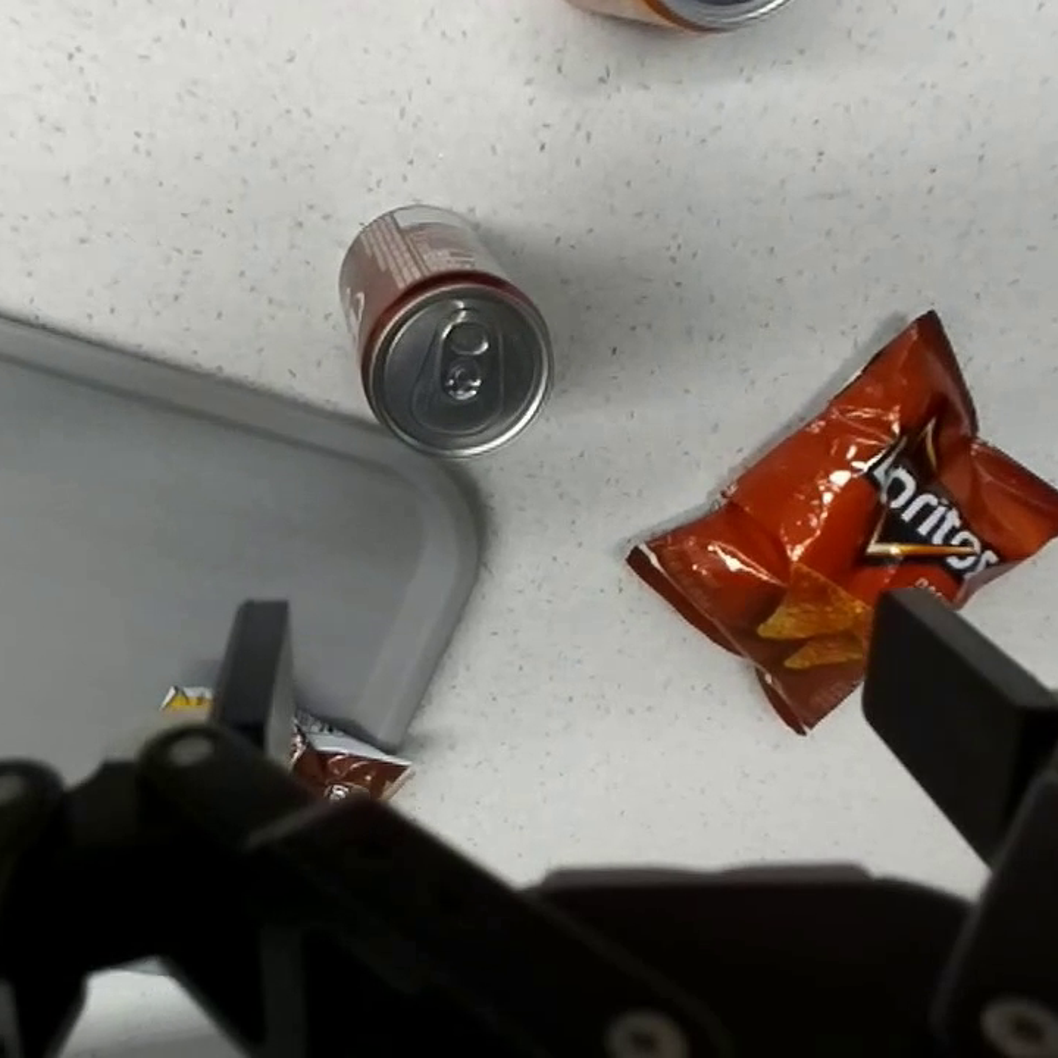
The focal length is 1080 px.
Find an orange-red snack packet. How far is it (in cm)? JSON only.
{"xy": [880, 504], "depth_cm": 43.0}
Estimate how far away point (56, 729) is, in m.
0.479
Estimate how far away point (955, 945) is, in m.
0.079
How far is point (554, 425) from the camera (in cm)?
43.3
